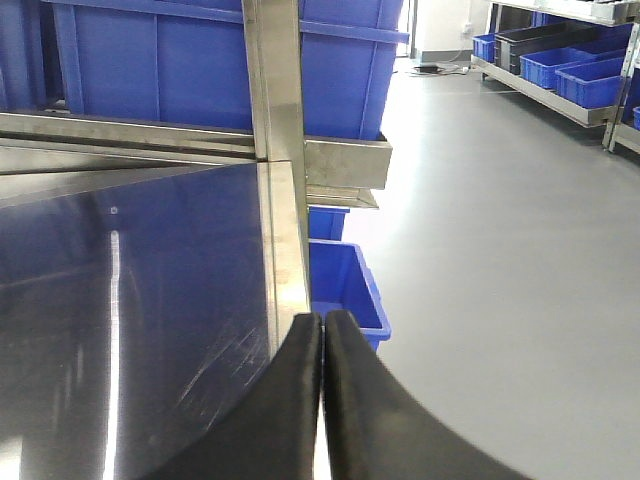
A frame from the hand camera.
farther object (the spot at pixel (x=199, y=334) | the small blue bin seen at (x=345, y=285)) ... The small blue bin seen at (x=345, y=285).
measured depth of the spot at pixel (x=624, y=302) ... 1.61 meters.
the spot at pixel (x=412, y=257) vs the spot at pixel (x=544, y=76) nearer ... The spot at pixel (x=412, y=257).
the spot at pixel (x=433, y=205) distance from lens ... 2.27 meters.
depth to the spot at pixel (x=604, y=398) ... 1.26 meters.
